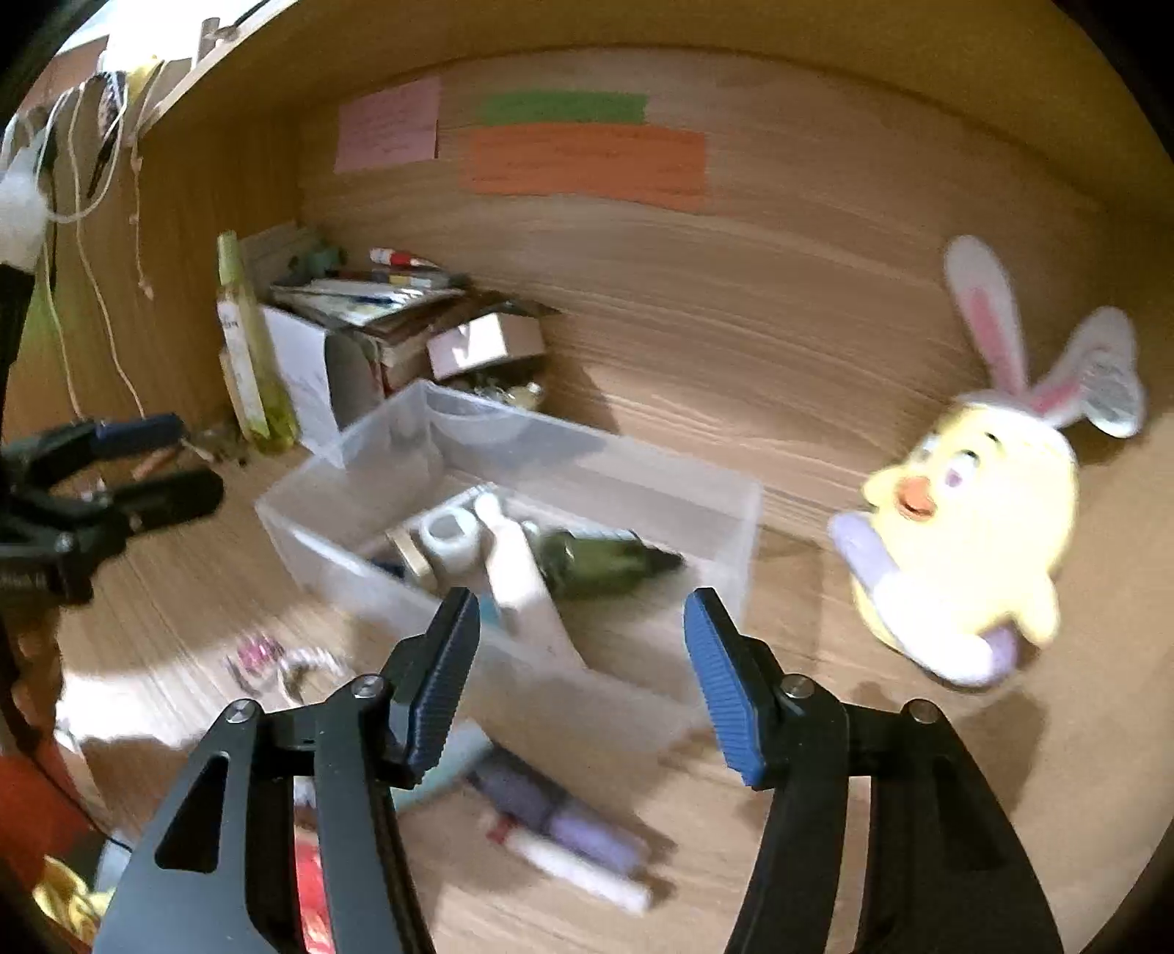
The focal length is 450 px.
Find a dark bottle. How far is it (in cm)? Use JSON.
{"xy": [580, 564], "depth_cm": 24.8}
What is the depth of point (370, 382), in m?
0.348
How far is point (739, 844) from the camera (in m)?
0.161
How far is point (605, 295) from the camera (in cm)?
34.0
